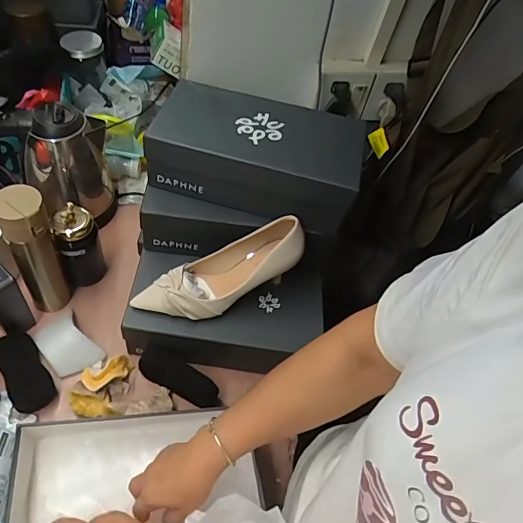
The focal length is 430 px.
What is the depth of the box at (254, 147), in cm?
64.4
